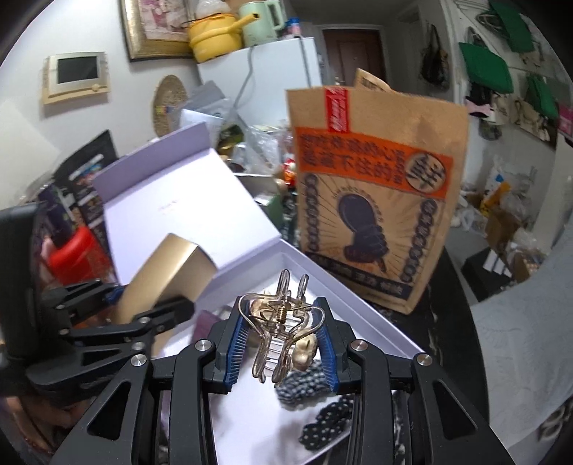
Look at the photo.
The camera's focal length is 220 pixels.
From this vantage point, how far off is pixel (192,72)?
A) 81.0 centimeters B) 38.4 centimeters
A
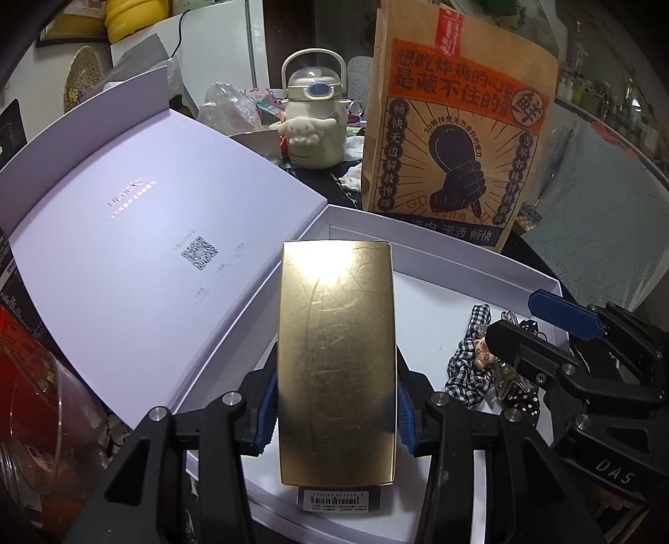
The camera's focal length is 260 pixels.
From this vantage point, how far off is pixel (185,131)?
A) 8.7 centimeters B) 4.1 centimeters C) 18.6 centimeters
C
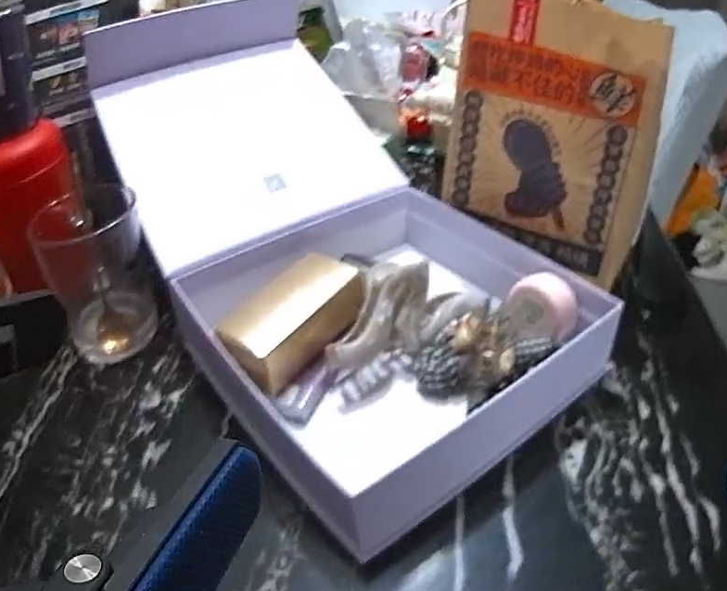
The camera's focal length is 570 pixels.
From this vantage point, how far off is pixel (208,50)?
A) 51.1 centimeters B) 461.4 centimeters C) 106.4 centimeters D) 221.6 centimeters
A
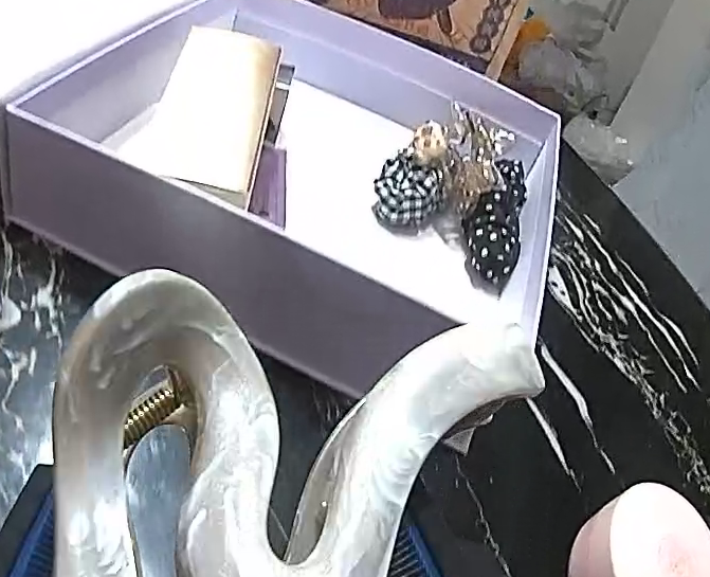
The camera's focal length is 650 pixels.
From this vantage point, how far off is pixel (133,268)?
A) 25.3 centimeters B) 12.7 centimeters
A
